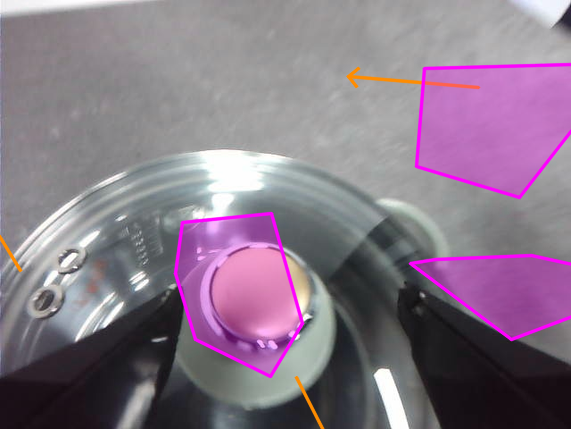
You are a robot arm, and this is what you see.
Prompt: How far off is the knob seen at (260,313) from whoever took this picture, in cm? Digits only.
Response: 15.6

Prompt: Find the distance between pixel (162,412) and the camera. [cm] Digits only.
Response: 26.5

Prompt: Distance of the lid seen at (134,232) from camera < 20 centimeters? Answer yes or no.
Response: No.

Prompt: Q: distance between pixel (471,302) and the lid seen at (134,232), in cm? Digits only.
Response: 32.0

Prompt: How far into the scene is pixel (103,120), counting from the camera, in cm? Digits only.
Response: 44.9

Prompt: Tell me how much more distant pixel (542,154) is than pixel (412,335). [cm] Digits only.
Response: 43.0

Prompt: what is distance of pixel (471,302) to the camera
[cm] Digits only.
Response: 39.9

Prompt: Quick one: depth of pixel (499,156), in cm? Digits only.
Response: 53.1

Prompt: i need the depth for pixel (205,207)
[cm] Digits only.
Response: 25.9

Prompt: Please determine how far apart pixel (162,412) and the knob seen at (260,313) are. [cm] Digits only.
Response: 15.9

